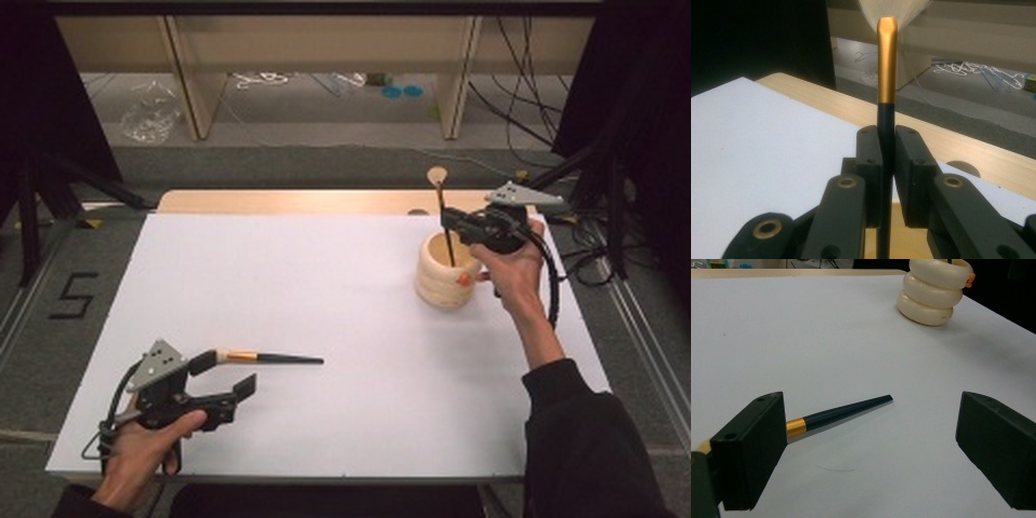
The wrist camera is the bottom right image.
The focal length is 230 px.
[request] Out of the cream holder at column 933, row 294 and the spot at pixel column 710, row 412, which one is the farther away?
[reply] cream holder at column 933, row 294
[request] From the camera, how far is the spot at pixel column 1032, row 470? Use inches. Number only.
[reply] 2.7
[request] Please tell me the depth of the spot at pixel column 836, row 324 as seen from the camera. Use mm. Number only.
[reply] 348
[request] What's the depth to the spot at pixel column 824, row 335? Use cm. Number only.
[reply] 32.0
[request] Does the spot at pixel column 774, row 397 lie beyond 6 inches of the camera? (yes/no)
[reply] No.
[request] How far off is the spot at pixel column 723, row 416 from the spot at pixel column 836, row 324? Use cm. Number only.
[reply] 21.0
